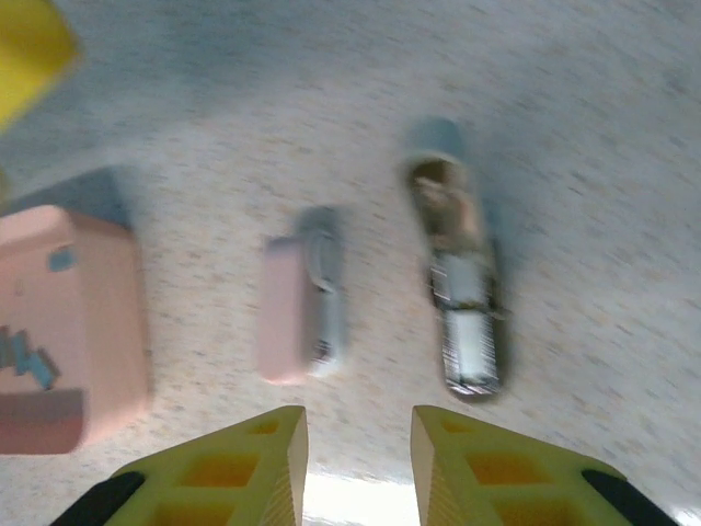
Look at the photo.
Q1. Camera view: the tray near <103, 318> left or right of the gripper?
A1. Left

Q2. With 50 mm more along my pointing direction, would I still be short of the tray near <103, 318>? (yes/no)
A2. Yes

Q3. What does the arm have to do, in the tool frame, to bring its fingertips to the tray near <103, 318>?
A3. 132 mm to the left, 50 mm down, 119 mm forward

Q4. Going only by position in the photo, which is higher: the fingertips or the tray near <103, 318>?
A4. The tray near <103, 318>

